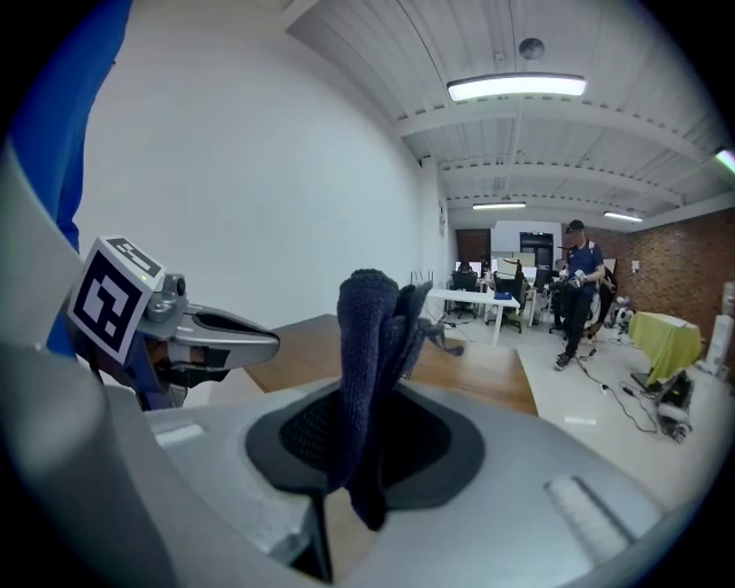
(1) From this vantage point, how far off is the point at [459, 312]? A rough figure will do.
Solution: 3.4 metres
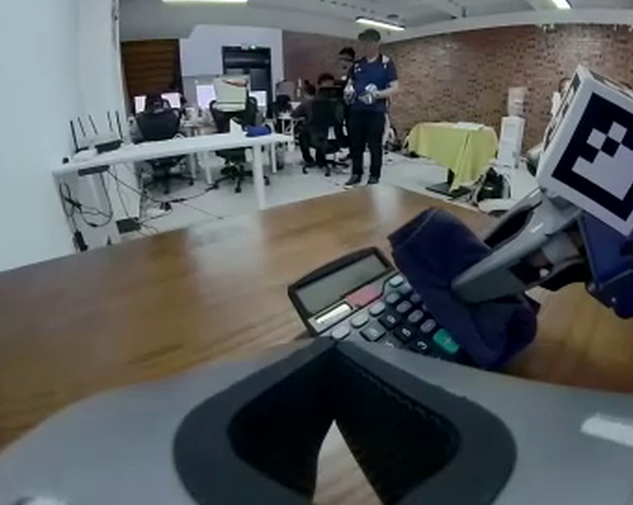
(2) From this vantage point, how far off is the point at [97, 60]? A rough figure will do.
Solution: 1.4 metres
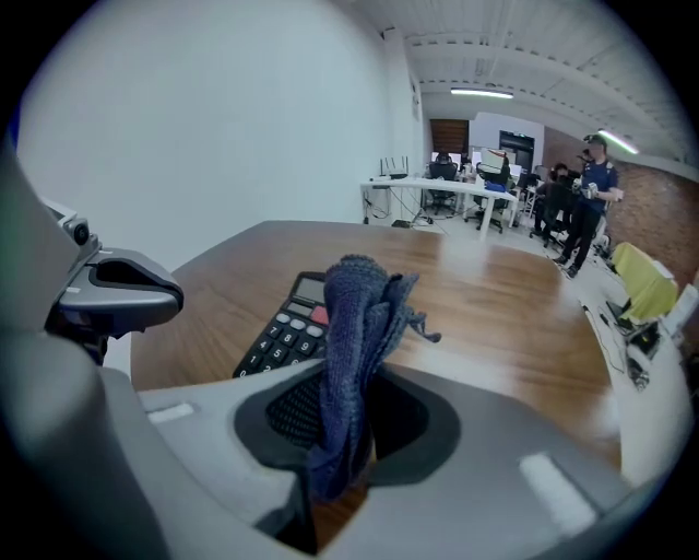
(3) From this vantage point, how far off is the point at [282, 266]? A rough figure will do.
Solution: 0.3 metres
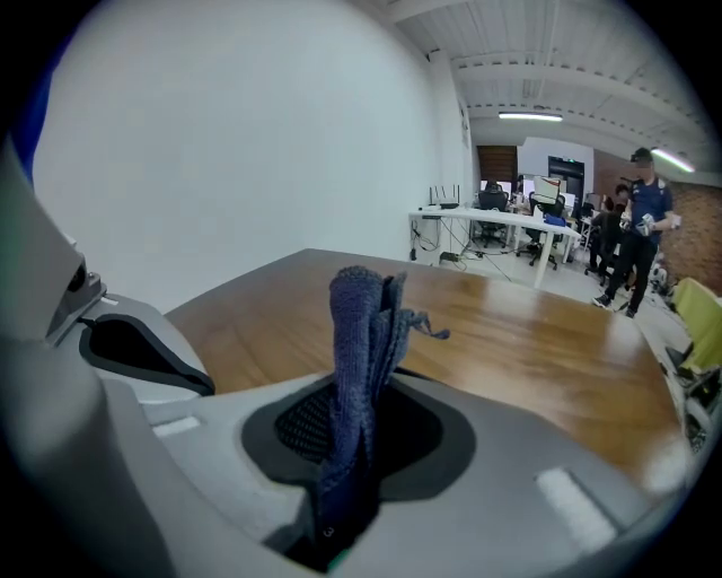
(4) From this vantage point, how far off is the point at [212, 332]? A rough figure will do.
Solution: 0.3 metres
